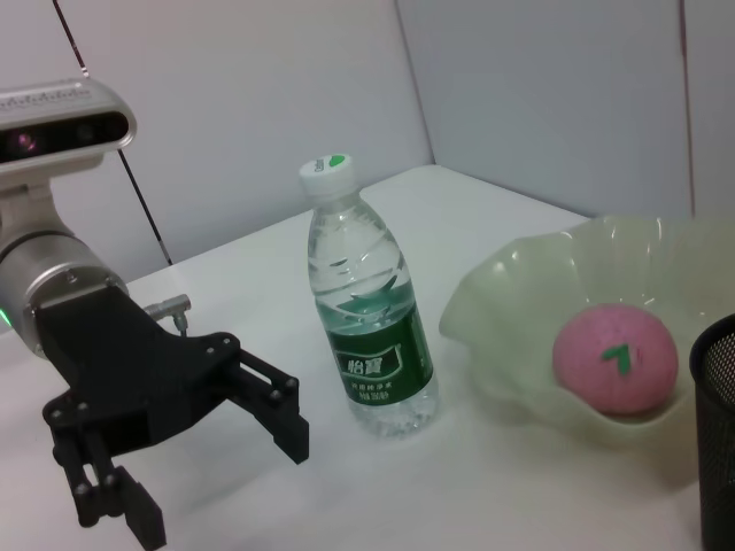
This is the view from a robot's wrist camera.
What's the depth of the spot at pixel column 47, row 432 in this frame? 0.555 m.
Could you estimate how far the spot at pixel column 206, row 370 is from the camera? 0.338 m.
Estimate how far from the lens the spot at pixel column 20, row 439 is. 0.554 m.
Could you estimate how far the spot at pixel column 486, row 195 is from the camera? 0.761 m.
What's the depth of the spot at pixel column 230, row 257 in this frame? 0.783 m.
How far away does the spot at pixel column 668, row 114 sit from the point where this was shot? 0.520 m.
